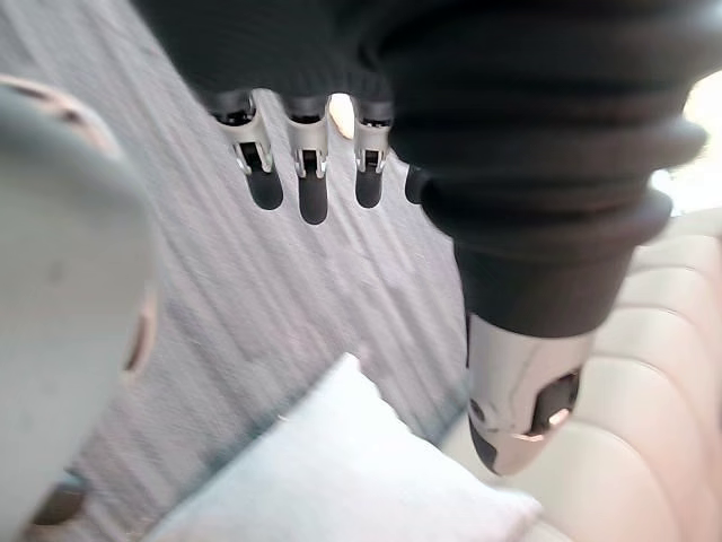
Does the gap between the lens and the beige cushion seen at x=340, y=475 exceed 1000 mm?

No

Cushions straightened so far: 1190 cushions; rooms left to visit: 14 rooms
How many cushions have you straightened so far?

I have straightened 1190 cushions so far.

whether point x=125, y=63 is farther from the viewer than point x=581, y=67

Yes

How far does the beige cushion seen at x=340, y=475 sit from point x=173, y=156? Answer in a sentence.

They're about 557 mm apart.

How far is point x=482, y=265 from me, looking through this camera? Tell me briefly.

69 mm or so.

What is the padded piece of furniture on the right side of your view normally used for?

Sitting on

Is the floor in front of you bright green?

No, the floor is grey with a streaky pattern.

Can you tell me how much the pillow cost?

I can't tell what the pillow cost just by looking at it.

